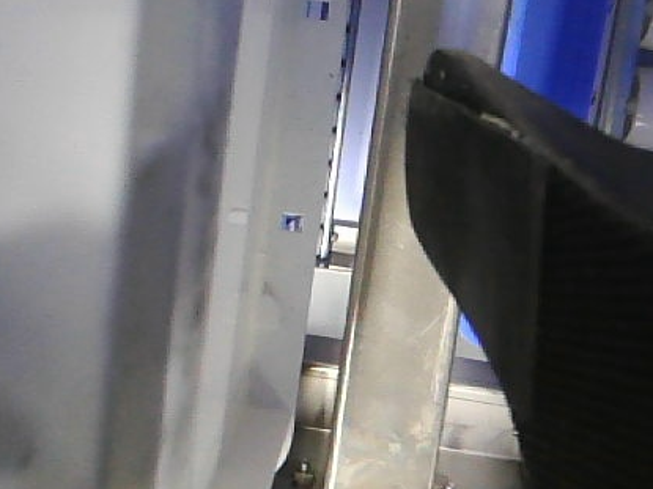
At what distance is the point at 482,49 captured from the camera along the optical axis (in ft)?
0.767

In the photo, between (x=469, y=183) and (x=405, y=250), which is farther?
(x=405, y=250)

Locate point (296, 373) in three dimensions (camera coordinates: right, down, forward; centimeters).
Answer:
(-1.1, 5.0, 30.8)

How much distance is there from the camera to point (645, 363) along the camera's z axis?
0.069 meters

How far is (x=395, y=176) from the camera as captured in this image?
239 millimetres

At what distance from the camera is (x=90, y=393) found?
8.0 cm

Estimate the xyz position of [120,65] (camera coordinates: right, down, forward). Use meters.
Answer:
(-0.020, -0.018, 0.077)

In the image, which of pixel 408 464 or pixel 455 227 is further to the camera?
pixel 408 464

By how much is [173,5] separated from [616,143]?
5.4 centimetres

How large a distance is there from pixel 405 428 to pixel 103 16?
0.203 metres

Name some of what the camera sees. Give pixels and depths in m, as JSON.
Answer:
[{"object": "metal shelf rail", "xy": [395, 334], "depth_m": 0.249}]

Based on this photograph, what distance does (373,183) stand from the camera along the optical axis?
0.241 m

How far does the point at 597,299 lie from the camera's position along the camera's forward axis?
77 millimetres

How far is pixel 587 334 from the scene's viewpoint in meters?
0.079

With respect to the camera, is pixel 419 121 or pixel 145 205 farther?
pixel 419 121

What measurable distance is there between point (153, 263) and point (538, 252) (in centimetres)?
4.4

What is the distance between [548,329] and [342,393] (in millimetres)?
170

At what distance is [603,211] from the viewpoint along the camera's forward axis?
0.074 metres
